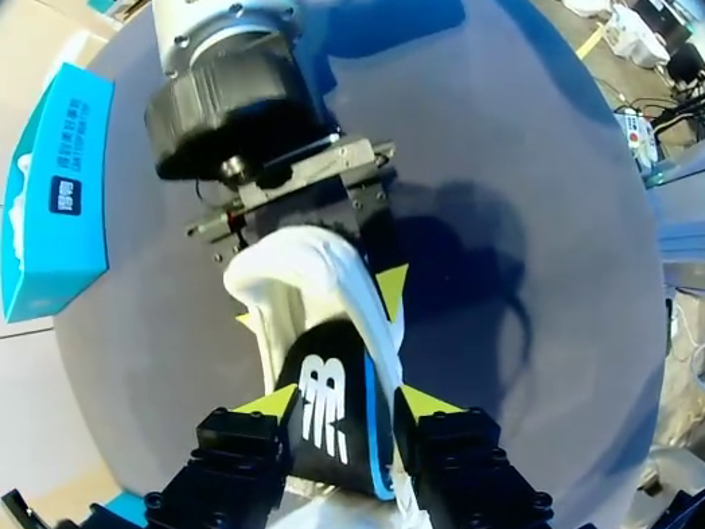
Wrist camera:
i need the depth for the black insole at (x=327, y=413)
Tell me briefly. -> Estimated at 117 millimetres.
what is distance of the point at (x=532, y=346) to the camera
Tell me briefly. -> Around 194 millimetres.
Quick one: depth of the point at (x=127, y=194)? Tell me briefly. -> Maybe 278 millimetres.
